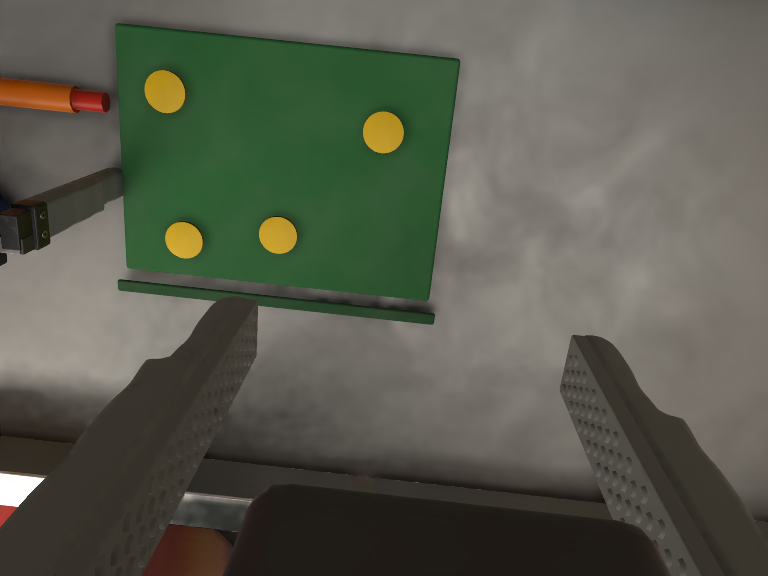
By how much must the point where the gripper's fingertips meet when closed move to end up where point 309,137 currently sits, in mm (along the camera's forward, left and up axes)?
(214, 52, 105)

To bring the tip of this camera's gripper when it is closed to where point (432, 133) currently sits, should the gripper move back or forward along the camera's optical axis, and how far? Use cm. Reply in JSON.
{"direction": "forward", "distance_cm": 20.9}

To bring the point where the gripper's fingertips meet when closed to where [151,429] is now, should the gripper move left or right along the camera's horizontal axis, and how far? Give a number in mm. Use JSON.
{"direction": "left", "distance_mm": 46}

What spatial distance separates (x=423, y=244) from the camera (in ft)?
1.32

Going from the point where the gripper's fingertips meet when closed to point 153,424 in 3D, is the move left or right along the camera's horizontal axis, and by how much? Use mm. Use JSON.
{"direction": "left", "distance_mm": 46}

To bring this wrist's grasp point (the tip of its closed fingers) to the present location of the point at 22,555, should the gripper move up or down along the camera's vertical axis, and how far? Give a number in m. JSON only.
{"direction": "down", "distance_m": 0.018}

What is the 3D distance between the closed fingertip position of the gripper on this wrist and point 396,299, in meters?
0.26

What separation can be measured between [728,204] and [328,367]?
278 mm

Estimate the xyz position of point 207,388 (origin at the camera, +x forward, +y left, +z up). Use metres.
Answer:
(0.126, 0.035, -0.020)

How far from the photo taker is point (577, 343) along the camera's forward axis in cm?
15.9

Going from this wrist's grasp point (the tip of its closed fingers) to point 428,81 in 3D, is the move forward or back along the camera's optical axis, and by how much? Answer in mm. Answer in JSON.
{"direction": "forward", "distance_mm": 199}

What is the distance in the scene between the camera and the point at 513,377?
440mm

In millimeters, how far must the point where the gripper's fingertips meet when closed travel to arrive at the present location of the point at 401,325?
263

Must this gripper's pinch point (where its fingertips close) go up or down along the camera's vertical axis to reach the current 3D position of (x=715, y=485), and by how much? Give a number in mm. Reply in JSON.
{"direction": "down", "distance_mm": 18}

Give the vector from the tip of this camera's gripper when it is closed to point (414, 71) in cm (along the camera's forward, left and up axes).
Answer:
(19.8, -1.0, 13.9)

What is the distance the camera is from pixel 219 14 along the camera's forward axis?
1.206 feet

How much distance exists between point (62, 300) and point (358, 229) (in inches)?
8.37

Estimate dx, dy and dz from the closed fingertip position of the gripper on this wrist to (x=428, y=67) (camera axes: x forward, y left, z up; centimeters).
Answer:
(19.7, -1.8, 14.1)

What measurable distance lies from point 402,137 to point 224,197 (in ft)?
0.38

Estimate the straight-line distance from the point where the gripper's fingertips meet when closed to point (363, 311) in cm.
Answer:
24.9
